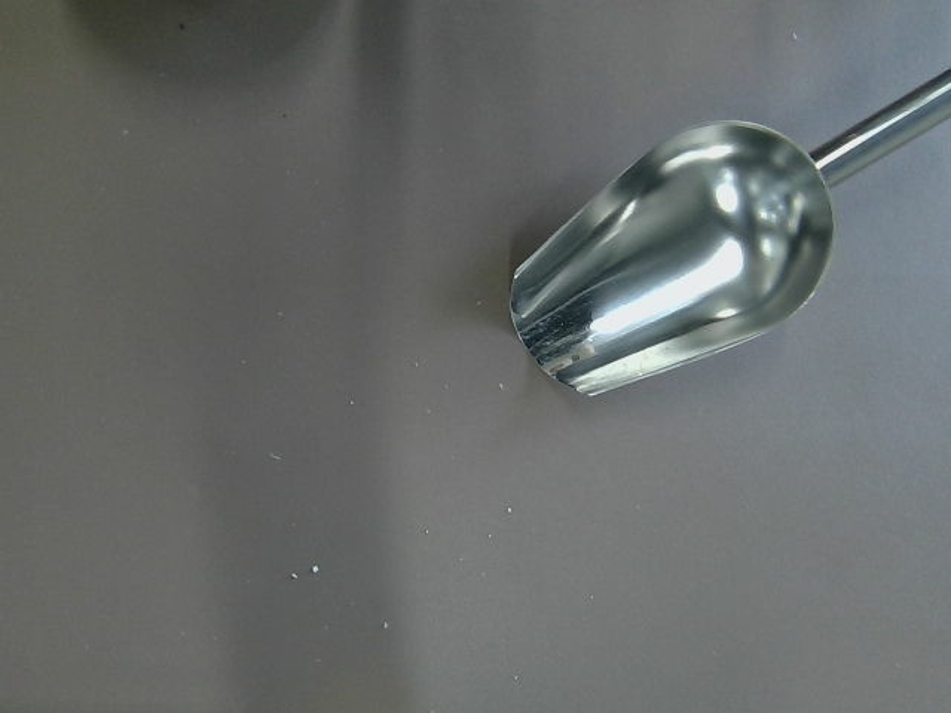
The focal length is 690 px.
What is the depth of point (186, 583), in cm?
34.6
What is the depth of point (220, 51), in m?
0.334
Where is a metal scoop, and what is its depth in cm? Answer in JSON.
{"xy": [676, 251], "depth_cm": 31.9}
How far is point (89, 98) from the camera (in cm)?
33.4
